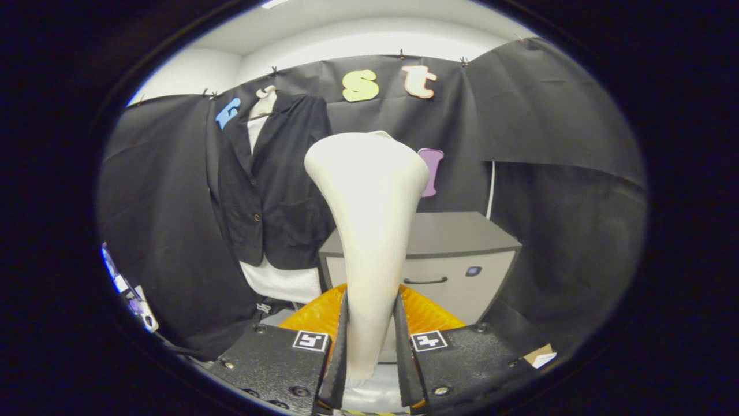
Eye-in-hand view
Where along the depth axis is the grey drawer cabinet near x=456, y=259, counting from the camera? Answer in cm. Around 41.2 centimetres.
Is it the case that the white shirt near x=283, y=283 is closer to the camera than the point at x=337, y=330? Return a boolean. False
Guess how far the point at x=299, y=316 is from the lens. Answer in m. Close to 0.083 metres.
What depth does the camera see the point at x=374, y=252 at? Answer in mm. Around 115 millimetres.
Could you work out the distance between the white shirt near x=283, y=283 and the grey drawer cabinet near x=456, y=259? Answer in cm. approx 54.5 centimetres
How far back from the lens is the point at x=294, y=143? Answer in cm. Around 44.9 centimetres.
